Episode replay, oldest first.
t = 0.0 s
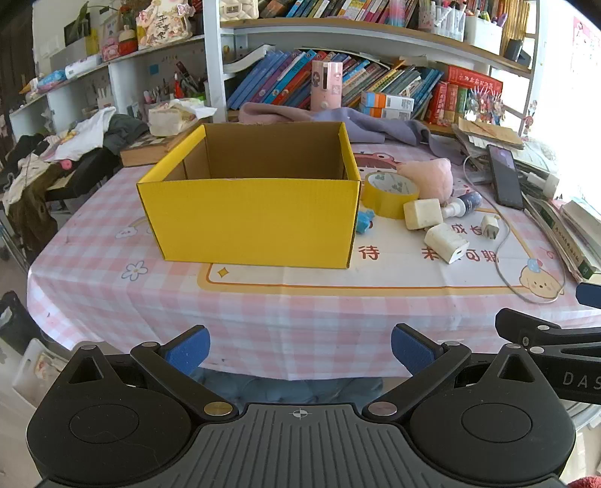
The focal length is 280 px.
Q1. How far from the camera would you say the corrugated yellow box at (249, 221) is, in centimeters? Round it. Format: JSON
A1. {"answer_cm": 28}

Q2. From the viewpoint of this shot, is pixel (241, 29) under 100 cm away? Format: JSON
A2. {"answer": true}

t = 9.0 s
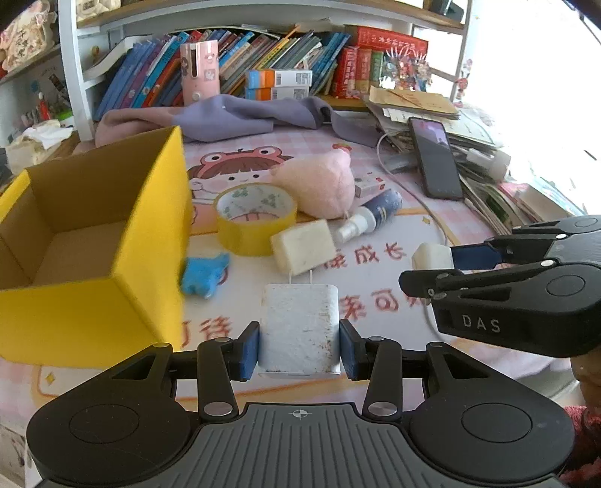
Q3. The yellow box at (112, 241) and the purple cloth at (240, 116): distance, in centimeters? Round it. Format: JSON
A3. {"answer_cm": 34}

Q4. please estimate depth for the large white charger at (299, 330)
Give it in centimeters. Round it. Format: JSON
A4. {"answer_cm": 13}

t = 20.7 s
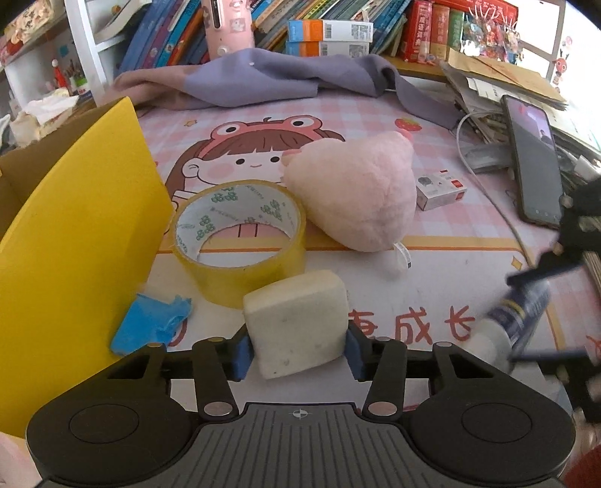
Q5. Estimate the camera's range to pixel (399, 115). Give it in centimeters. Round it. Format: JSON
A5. {"answer_cm": 34}

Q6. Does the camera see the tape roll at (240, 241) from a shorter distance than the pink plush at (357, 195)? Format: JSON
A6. {"answer": false}

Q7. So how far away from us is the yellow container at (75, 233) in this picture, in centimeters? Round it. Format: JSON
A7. {"answer_cm": 12}

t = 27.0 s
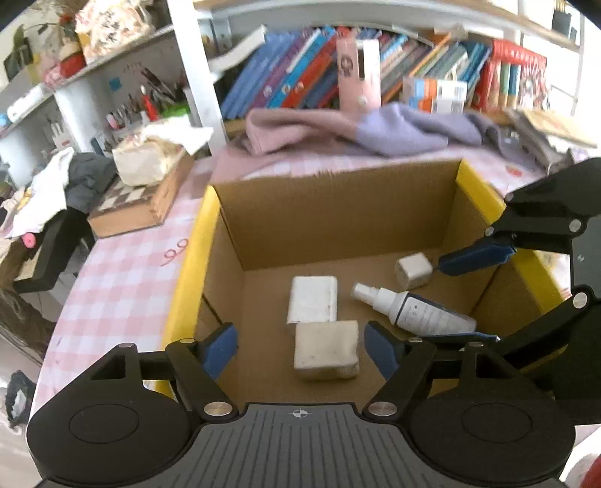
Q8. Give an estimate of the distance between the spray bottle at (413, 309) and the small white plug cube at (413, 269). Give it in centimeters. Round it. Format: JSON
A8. {"answer_cm": 5}

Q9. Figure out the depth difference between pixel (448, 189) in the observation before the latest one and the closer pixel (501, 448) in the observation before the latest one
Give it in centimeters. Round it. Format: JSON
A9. {"answer_cm": 18}

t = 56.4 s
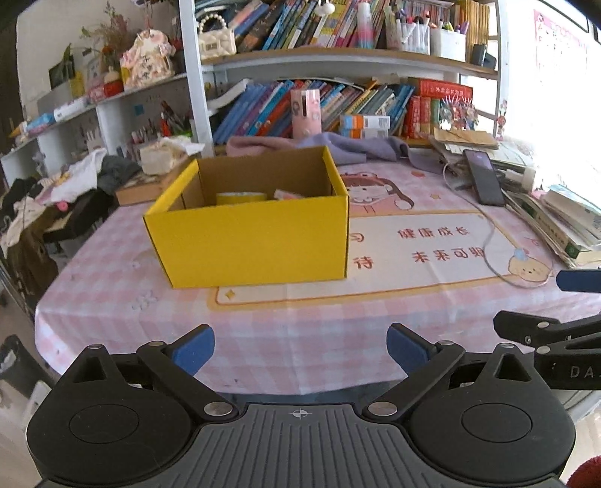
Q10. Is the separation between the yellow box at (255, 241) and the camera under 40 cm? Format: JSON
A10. {"answer": true}

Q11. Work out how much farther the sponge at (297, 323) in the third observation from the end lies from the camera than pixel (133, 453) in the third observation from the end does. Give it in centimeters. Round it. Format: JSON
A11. {"answer_cm": 8}

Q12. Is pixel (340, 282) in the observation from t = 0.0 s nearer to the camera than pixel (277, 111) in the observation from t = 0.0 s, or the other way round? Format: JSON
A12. {"answer": "pixel (340, 282) in the observation from t = 0.0 s"}

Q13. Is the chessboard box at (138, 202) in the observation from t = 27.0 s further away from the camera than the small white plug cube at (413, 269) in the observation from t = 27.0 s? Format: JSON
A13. {"answer": true}

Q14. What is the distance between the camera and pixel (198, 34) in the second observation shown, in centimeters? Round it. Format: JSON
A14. {"answer_cm": 45}

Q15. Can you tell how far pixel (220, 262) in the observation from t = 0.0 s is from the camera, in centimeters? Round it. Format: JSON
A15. {"answer_cm": 33}

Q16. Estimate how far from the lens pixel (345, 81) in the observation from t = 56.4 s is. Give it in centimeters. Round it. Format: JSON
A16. {"answer_cm": 72}

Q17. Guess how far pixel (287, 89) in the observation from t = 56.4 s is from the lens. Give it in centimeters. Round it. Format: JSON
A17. {"answer_cm": 73}

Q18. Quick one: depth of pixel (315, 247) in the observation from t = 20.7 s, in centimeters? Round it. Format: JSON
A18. {"answer_cm": 21}

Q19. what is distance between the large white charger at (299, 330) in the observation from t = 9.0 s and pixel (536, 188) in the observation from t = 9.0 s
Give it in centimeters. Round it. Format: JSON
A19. {"answer_cm": 38}

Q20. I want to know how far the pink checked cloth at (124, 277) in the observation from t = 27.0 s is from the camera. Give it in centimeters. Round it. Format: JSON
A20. {"answer_cm": 33}

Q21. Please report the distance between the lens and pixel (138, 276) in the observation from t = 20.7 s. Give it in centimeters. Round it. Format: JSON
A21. {"answer_cm": 18}

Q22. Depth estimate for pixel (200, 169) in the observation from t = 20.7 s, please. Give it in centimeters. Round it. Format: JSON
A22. {"answer_cm": 27}

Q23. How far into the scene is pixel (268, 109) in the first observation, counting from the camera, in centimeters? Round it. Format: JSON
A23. {"answer_cm": 63}

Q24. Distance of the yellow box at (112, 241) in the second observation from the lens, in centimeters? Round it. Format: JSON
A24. {"answer_cm": 29}

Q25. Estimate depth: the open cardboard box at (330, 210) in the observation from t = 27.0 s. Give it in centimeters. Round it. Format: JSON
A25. {"answer_cm": 25}

